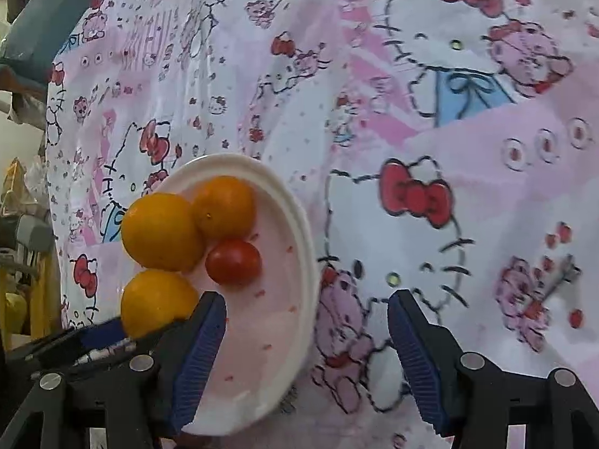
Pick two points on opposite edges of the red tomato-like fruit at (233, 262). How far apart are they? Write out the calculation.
True size ~ 2.9 cm
Edge pixels: (233, 239), (233, 284)
Size in the image = 284 - 239 = 45 px
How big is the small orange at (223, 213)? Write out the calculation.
True size ~ 4.1 cm
Edge pixels: (222, 176), (224, 238)
Size in the image = sqrt((224 - 222)**2 + (238 - 176)**2) = 62 px
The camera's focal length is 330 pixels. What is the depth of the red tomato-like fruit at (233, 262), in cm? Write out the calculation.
Depth = focal length * true size / size in the image = 330 * 2.9 / 45 = 21.3 cm
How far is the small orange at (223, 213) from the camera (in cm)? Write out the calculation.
Depth = focal length * true size / size in the image = 330 * 4.1 / 62 = 21.8 cm
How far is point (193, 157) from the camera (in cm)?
28.0
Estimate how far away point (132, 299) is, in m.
0.194
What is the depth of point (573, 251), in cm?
12.6
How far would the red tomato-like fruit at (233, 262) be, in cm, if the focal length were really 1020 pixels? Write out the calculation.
Depth = focal length * true size / size in the image = 1020 * 2.9 / 45 = 65.7 cm
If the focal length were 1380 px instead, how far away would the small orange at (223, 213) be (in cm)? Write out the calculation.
Depth = focal length * true size / size in the image = 1380 * 4.1 / 62 = 91.3 cm
